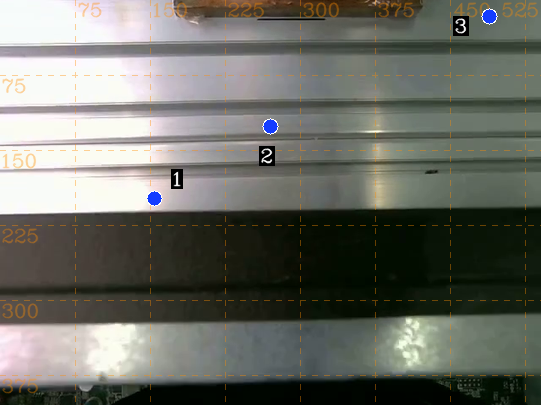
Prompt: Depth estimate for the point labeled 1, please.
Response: 0.218 m

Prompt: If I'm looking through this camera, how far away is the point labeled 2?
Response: 0.219 m

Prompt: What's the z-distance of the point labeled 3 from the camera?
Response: 0.219 m

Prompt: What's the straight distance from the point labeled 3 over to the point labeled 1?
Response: 0.250 m

